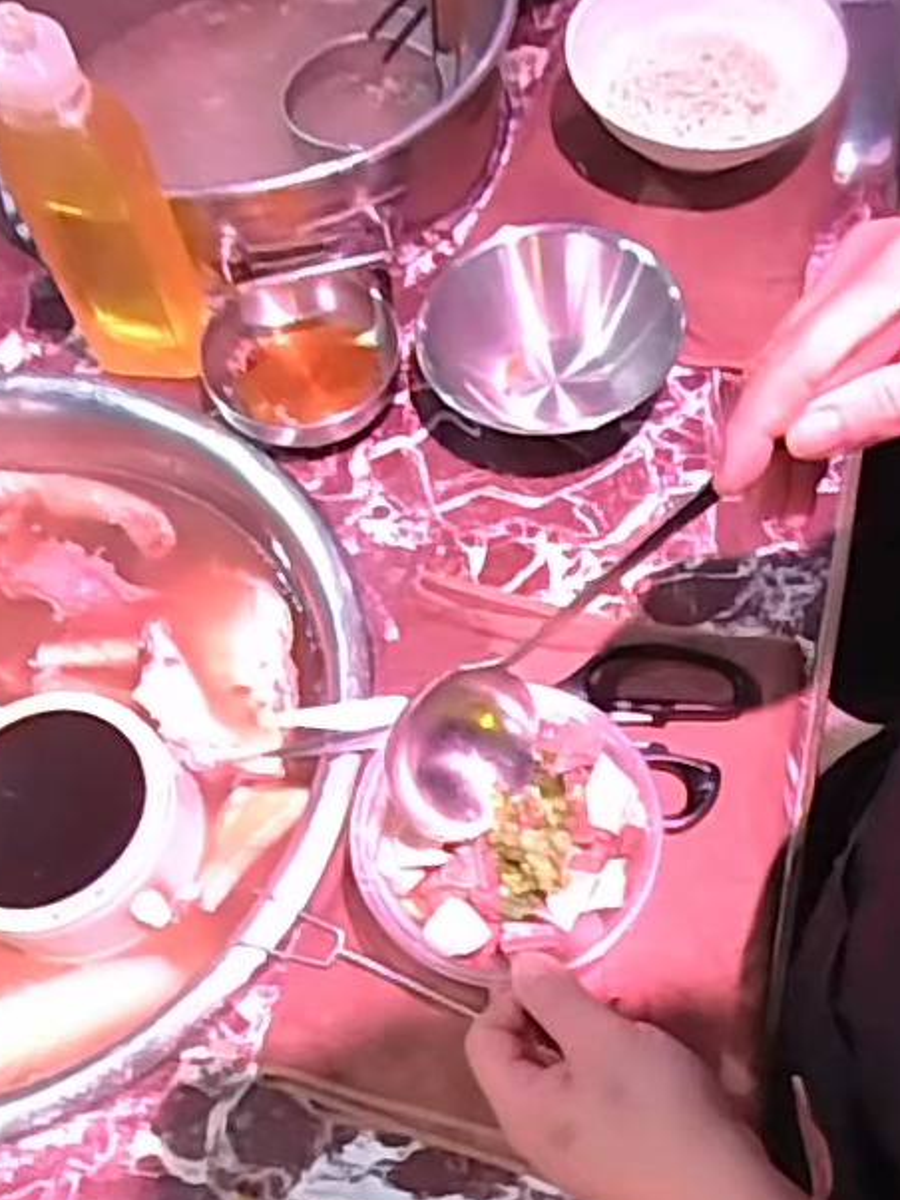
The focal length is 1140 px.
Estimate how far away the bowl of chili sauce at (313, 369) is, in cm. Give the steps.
Edges: (201, 356), (401, 356)
Real size ≈ 11.9 cm
Size in pixels = 401 - 201 = 200 px
Depth = focal length × real size / size in pixels = 1140 × 11.9 / 200 = 67.8 cm
